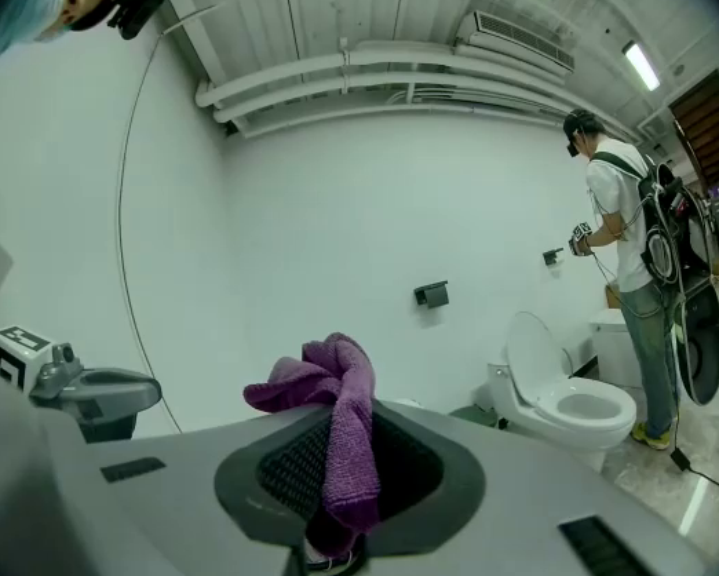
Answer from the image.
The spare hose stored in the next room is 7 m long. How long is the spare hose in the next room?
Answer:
The spare hose is 7 m long.
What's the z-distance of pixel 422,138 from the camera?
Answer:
1.40 m
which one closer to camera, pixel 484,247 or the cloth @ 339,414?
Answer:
the cloth @ 339,414
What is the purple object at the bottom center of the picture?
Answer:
It is a purple cloth.
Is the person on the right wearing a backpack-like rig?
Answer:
Yes, they are.
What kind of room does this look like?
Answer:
It looks like a restroom with white walls and exposed pipes along the ceiling.
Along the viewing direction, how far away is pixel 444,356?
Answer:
1.18 m
